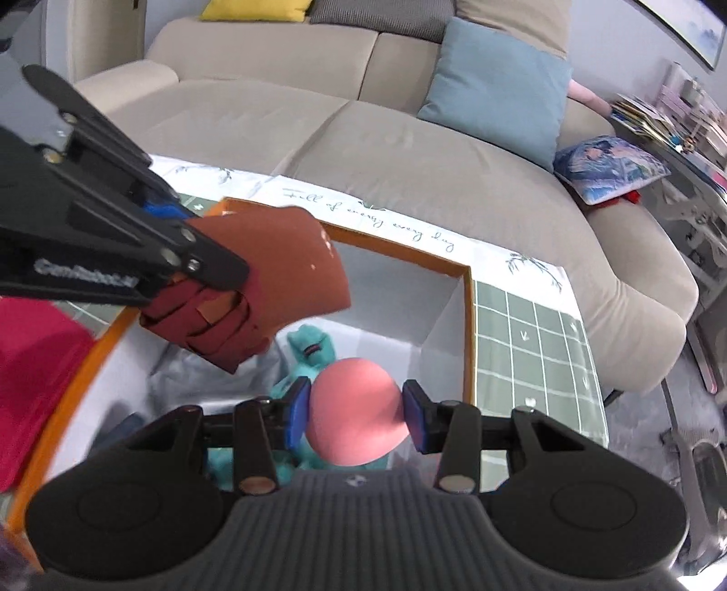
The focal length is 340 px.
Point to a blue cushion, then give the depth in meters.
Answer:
(495, 91), 0.775 meters

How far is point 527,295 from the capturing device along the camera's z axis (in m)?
0.435

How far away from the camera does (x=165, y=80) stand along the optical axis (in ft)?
2.929

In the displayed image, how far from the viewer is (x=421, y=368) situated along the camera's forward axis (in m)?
0.303

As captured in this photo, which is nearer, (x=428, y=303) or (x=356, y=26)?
(x=428, y=303)

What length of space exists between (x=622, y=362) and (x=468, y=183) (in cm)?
53.4

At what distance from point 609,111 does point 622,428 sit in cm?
112.9

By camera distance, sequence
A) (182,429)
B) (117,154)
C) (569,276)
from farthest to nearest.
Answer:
1. (569,276)
2. (117,154)
3. (182,429)

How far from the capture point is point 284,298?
17.3cm

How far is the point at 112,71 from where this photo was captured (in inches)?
29.82

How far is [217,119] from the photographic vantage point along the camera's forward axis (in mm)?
630

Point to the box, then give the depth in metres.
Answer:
(468, 318), 0.222 metres

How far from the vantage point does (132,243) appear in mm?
77

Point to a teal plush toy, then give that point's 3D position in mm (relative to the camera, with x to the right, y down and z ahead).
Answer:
(309, 346), at (-40, 31, 266)

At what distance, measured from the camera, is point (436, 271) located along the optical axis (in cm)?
26.2

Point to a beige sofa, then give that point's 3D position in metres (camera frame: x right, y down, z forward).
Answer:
(364, 150), at (0.008, -0.304, 0.618)

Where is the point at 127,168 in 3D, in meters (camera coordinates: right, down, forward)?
(-0.093, -0.055, 0.105)

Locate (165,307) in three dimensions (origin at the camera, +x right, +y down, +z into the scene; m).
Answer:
(-0.089, 0.000, 0.138)

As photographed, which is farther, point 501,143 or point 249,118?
point 501,143

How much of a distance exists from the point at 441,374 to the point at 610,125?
126.6 centimetres

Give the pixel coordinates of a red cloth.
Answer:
(32, 359)

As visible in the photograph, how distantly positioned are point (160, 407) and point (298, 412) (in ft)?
0.517

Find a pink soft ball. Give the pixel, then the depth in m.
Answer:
(355, 409), 0.121 m
